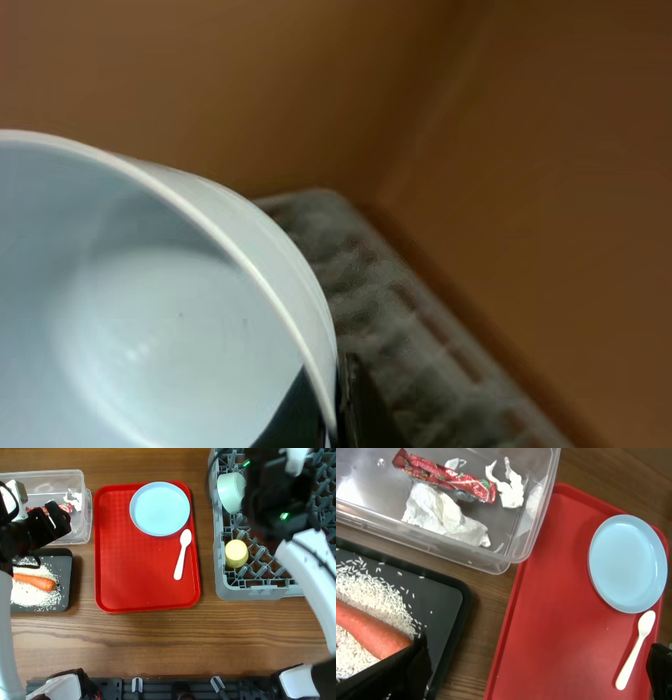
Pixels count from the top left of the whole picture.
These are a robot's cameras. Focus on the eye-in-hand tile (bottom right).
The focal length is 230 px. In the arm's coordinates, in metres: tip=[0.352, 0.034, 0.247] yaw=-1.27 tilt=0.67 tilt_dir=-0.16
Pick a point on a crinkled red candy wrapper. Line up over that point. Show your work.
Crinkled red candy wrapper: at (444, 476)
Where the gripper would land: (478, 619)
Gap right in the picture ≈ -0.058 m
Gap up in the picture ≈ 0.193 m
Picture right, in the arm's axes = (cos(yaw), sin(yaw)) = (cos(-1.27), sin(-1.27)) = (0.296, -0.955)
Picture up, in the arm's axes = (-sin(yaw), cos(yaw)) = (0.955, 0.296)
Move = gap right × picture right + gap up × picture up = -0.058 × (0.296, -0.955) + 0.193 × (0.955, 0.296) = (0.167, 0.113) m
New position = tip + move = (0.352, 0.034) + (0.167, 0.113) = (0.519, 0.147) m
Length of the move = √(0.167² + 0.113²) = 0.202 m
Lined up already (within 0.02 m)? 0.202 ≥ 0.02, so no
